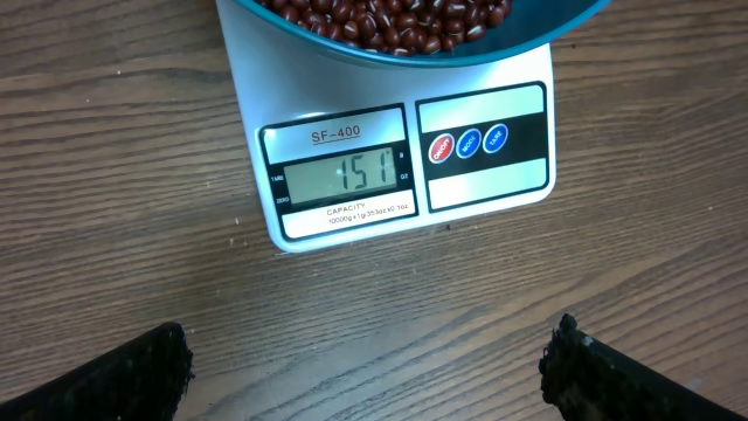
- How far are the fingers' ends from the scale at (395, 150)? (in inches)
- 4.3 in
